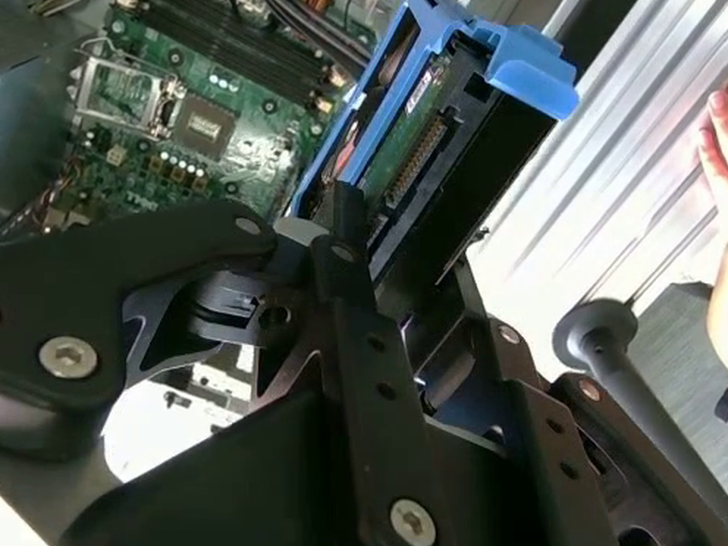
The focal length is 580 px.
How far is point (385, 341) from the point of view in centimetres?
9.3

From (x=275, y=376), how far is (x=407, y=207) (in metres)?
0.052

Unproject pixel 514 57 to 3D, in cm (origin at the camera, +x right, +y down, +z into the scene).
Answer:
(2.9, -4.2, 11.4)

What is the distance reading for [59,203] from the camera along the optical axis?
18.39 inches

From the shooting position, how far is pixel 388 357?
0.090 meters

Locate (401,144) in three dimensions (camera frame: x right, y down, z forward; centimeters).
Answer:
(0.9, -3.1, 14.2)

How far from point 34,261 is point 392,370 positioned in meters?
0.053

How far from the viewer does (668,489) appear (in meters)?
0.097

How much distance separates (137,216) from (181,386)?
31.0 centimetres

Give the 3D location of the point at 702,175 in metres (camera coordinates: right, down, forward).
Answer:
(0.282, -0.081, 0.489)

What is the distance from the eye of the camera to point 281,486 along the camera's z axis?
0.226 ft

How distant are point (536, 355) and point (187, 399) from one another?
355 millimetres

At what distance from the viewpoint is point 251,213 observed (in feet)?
0.378

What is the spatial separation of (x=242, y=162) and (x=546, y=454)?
407mm

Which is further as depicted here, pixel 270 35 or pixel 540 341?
pixel 540 341

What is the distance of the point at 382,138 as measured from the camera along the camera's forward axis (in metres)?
0.156

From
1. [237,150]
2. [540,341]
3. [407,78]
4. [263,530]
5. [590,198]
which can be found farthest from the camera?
[540,341]

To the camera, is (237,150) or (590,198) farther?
(590,198)

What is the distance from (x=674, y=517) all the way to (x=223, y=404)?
33.7cm

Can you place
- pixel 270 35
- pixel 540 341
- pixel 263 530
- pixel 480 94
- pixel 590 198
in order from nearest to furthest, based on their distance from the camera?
pixel 263 530
pixel 480 94
pixel 270 35
pixel 590 198
pixel 540 341

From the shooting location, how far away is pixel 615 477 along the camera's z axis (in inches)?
4.03

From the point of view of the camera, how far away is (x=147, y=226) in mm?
95

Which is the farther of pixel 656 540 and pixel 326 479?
pixel 656 540
